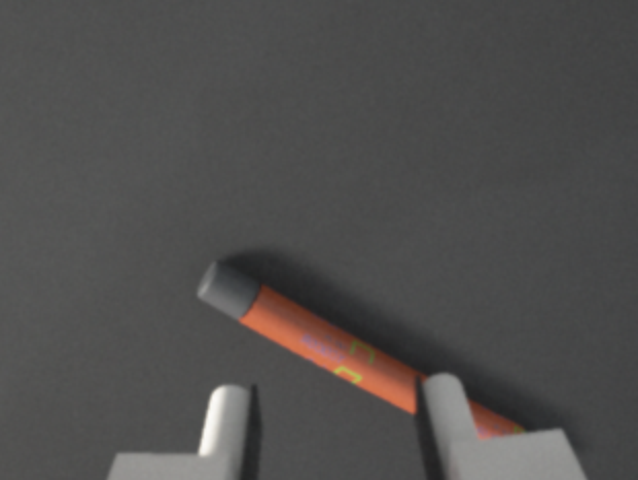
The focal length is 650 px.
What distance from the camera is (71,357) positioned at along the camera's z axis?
0.207 meters

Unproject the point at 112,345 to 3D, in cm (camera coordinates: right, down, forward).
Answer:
(-6.8, 3.5, 20.5)

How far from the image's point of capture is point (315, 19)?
16.2cm

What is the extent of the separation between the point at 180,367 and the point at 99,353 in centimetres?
2.7

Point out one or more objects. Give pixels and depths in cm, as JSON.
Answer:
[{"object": "marker", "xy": [326, 343], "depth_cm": 19.1}]

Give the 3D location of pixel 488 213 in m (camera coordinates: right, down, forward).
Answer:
(0.050, -0.008, 0.186)

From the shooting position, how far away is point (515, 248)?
0.628ft

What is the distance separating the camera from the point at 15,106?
170 mm

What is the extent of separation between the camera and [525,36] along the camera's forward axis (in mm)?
164

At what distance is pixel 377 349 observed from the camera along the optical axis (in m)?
0.206

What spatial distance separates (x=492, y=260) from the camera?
0.634 ft

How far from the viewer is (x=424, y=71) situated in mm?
168
